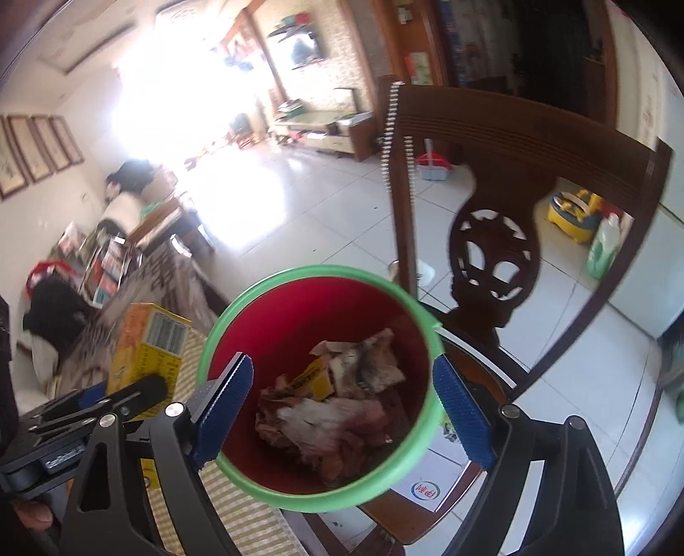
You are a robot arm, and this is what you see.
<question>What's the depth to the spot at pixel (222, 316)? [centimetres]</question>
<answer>28.2 cm.</answer>
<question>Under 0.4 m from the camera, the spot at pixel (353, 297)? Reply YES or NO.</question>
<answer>YES</answer>
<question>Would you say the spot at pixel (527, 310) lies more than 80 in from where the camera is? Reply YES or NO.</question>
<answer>NO</answer>
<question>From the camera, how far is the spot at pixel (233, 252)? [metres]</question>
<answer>Its depth is about 1.907 m.</answer>
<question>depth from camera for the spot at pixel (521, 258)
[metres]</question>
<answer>It's 0.317 m away.</answer>
